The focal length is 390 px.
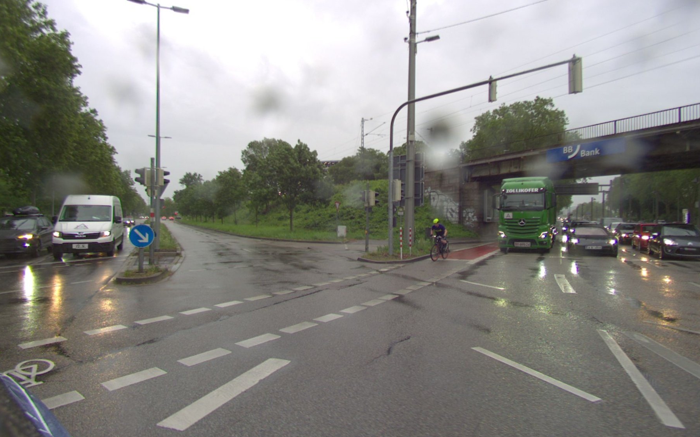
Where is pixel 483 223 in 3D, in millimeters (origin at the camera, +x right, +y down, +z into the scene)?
(11825, 406, 34861)

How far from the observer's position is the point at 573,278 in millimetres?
10793

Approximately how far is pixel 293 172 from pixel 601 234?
24099 millimetres

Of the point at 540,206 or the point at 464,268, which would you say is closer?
the point at 464,268

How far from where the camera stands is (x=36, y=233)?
15582mm

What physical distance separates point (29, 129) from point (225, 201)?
36468mm

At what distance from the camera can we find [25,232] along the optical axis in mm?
15267

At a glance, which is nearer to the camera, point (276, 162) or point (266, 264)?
point (266, 264)

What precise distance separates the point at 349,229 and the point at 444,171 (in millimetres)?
10628

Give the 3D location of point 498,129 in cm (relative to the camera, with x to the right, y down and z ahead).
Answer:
(2199, -1285, 5786)

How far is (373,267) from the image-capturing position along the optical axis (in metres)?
13.1

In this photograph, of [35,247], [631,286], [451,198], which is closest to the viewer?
[631,286]

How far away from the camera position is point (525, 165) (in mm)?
30084

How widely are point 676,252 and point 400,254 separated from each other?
11.2m

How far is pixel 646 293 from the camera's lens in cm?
881

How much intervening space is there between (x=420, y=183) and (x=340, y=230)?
1248 cm

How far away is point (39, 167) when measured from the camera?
3523 centimetres

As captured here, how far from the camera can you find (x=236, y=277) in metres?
10.3

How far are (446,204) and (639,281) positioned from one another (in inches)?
1039

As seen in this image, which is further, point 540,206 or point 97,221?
point 540,206

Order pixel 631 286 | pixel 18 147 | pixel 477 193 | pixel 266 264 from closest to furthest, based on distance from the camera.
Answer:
1. pixel 631 286
2. pixel 266 264
3. pixel 18 147
4. pixel 477 193

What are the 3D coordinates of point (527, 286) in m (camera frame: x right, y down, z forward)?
(4.30, 1.59, 9.52)

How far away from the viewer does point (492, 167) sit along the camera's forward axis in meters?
33.0
